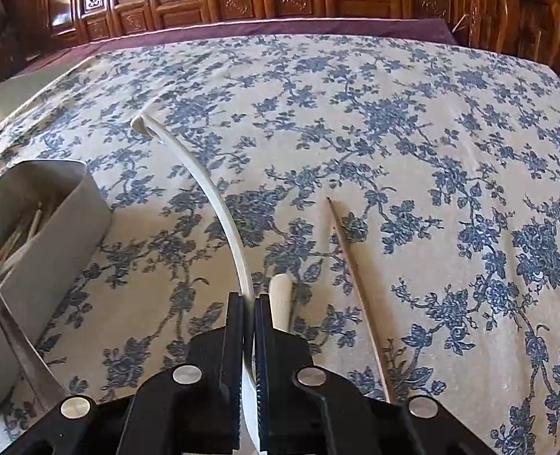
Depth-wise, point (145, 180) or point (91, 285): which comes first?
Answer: point (91, 285)
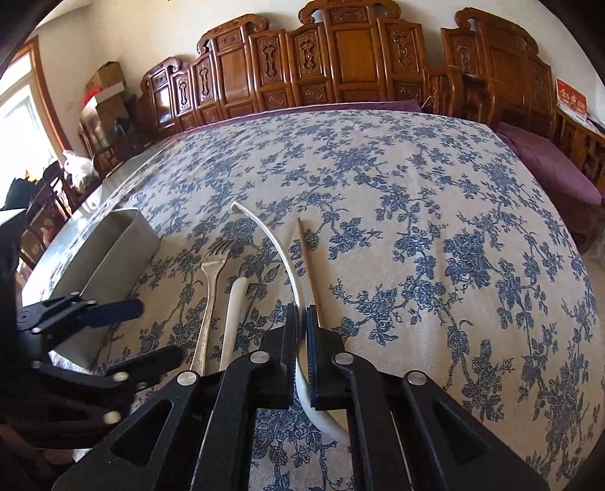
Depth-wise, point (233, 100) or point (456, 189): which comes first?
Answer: point (456, 189)
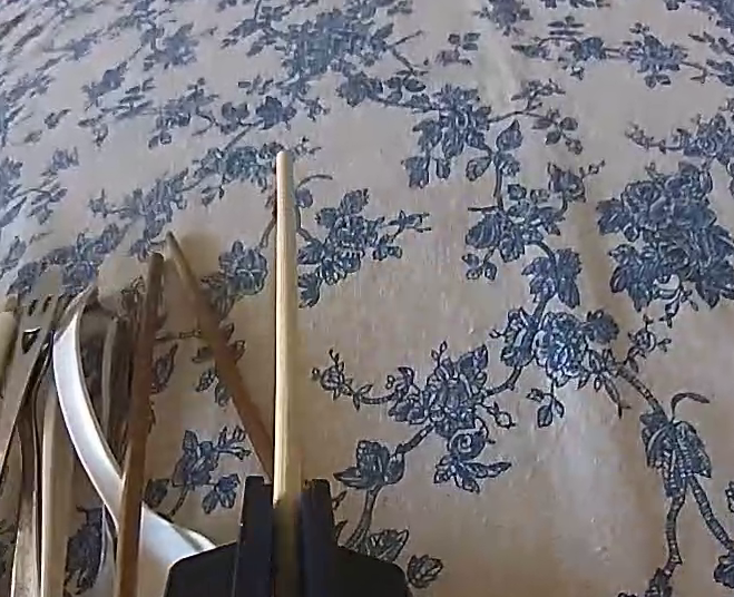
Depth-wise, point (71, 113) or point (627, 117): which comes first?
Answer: point (627, 117)
